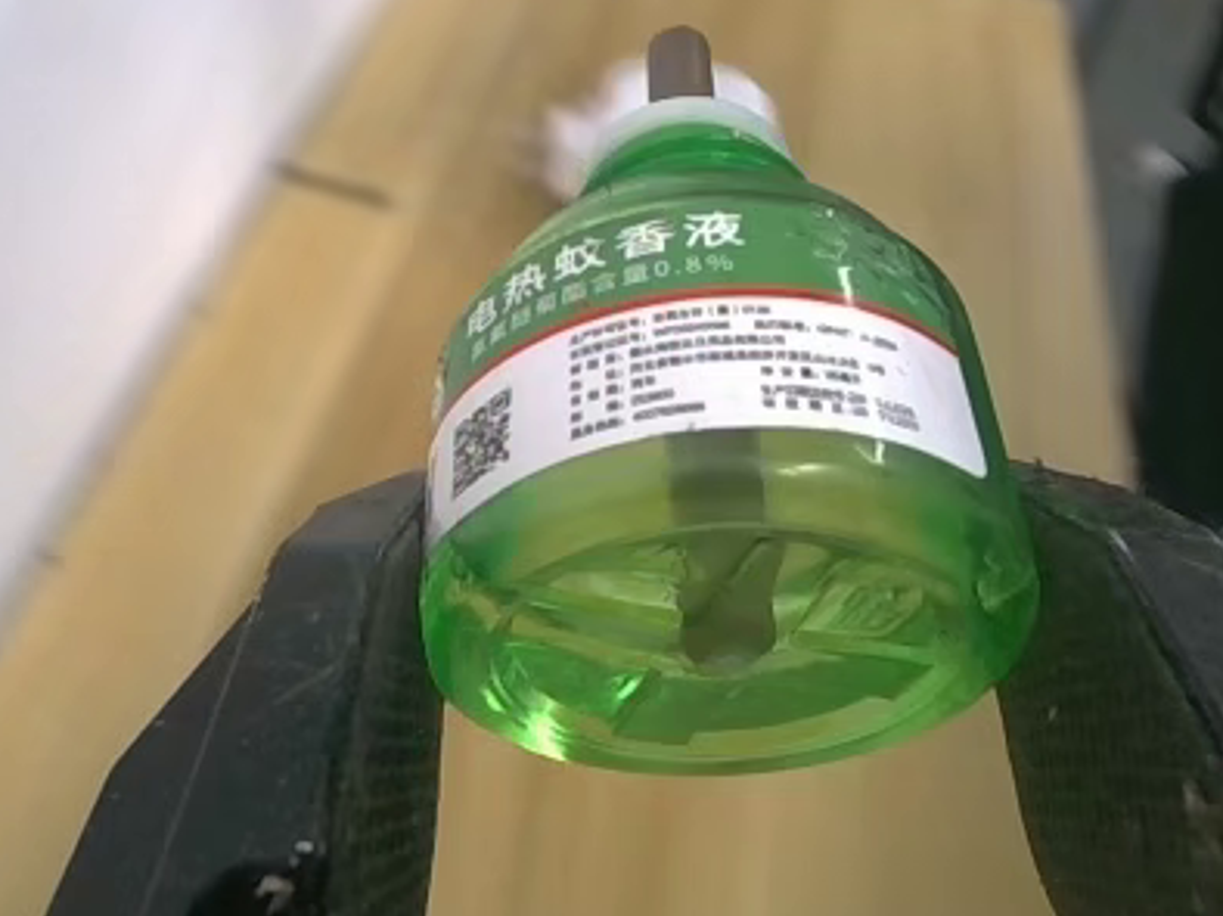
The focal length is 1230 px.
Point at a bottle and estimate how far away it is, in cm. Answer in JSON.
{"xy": [724, 523], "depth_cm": 7.2}
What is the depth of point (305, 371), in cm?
37.3
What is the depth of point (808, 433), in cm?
7.2
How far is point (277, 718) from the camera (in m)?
0.07
